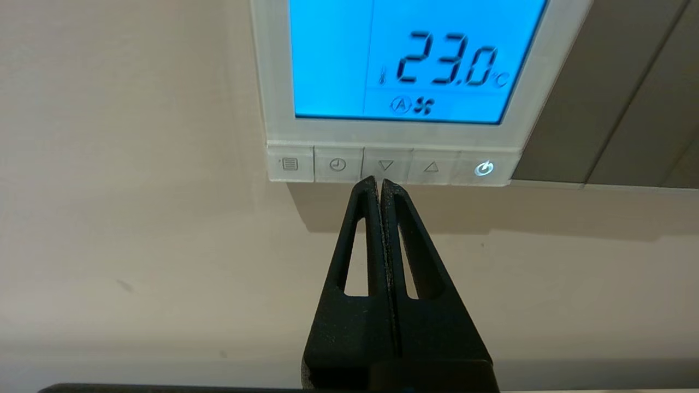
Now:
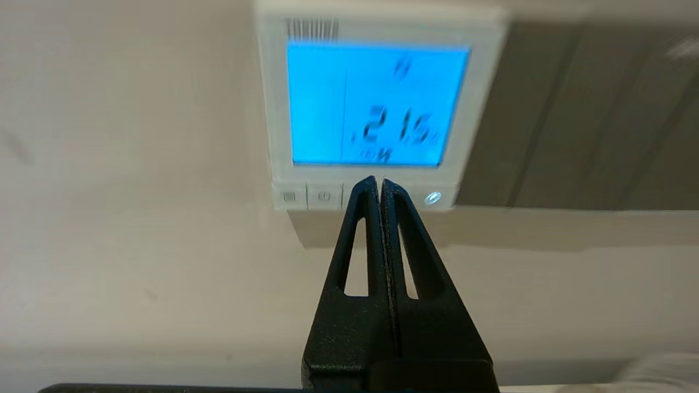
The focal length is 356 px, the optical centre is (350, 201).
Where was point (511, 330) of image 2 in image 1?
[548, 326]
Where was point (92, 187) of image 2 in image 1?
[30, 151]
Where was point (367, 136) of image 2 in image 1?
[401, 78]
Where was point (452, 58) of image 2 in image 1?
out of view
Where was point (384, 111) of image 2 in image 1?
[429, 40]
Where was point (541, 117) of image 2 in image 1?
[656, 52]
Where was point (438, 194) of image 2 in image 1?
[491, 165]
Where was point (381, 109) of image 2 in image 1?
[425, 36]
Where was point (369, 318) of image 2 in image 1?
on the gripper
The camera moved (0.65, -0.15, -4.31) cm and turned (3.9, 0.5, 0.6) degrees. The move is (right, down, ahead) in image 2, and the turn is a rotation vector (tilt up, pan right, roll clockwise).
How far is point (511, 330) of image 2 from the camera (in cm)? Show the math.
Match in image 1: (548, 326)
Lens distortion: small
Without the rotation = (548, 326) rotated by (-3.9, -0.5, -0.6) degrees = (551, 351)
Shift in x = 551 − 511 = 40 px
Pixels from centre = 551 − 350 = 201 px
Depth = (focal length × move right − pixels from centre × move ahead) / shift = (356 × 0.65 − 201 × (-4.31)) / 40 = (231.4 − (-866.31)) / 40 = 1097.71 / 40 = 27.4 cm
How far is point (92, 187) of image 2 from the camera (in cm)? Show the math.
Match in image 1: (30, 151)
Lens distortion: small
Without the rotation = (30, 151) rotated by (-3.9, -0.5, -0.6) degrees = (26, 179)
Shift in x = 26 − 92 = -66 px
Pixels from centre = 26 − 350 = -324 px
Depth = (focal length × move right − pixels from centre × move ahead) / shift = (356 × 0.65 − (-324) × (-4.31)) / (-66) = (231.4 − 1396.44) / (-66) = -1165.04 / (-66) = 17.7 cm
